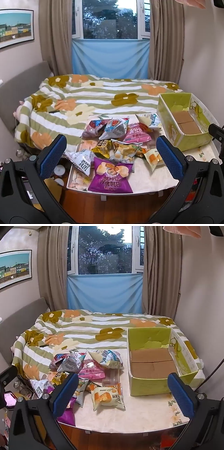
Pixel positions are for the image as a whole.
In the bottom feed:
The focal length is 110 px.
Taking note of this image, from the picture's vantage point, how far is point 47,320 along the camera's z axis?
1.202m

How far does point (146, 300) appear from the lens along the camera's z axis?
140.5 cm

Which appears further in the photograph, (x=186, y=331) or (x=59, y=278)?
(x=59, y=278)

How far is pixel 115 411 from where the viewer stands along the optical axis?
302 millimetres

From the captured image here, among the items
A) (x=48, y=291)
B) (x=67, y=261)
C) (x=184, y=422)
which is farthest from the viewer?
(x=48, y=291)

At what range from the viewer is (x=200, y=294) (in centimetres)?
77.1

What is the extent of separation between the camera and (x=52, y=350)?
90.3 cm

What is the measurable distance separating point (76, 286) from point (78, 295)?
6.44 inches

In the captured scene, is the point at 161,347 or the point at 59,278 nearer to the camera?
the point at 161,347

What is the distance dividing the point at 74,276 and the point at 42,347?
121.0cm

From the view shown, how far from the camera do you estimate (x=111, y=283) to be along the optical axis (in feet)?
4.906

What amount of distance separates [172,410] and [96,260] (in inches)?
73.66

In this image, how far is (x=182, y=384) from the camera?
0.075 meters

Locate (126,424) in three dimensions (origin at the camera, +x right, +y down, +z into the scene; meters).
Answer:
(0.040, 0.280, 0.257)

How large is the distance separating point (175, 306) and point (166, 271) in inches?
21.51

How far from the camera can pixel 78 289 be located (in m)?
1.571

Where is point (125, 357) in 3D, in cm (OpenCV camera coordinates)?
(7.0, 10.1, 53.2)
